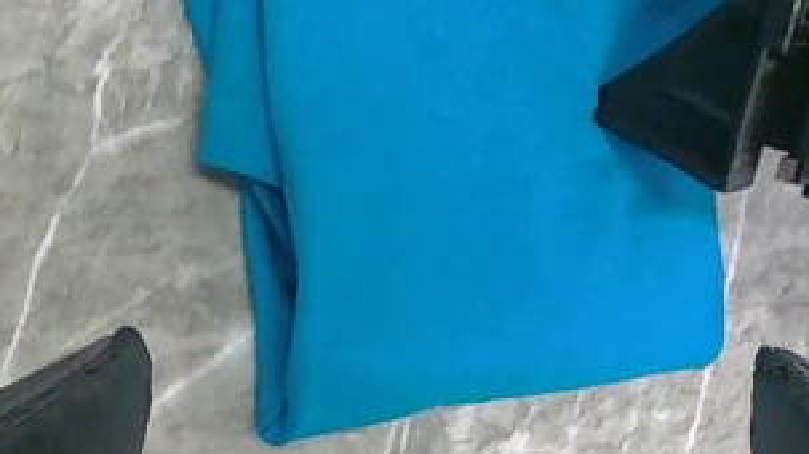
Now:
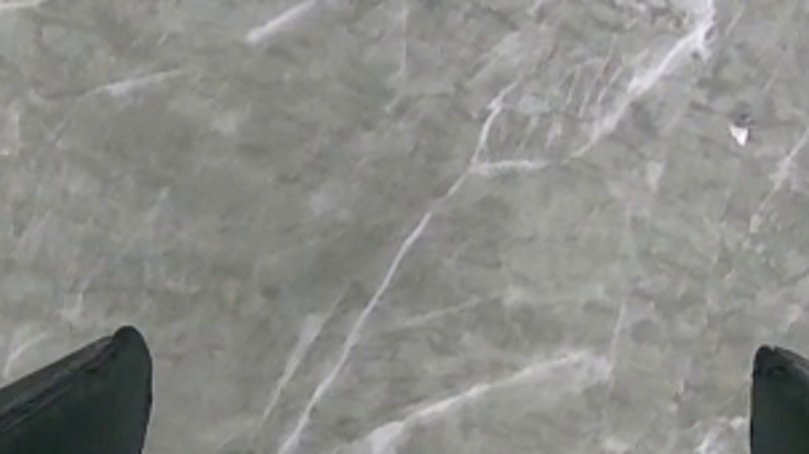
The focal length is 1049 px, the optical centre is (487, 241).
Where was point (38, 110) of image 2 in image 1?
out of view
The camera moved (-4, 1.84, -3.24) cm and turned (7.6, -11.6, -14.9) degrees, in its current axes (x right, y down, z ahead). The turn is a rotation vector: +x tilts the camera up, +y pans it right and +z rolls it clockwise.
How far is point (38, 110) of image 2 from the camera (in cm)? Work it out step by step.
Same point in image 1: out of view, so can't triangulate
Depth ≈ 27.9 cm
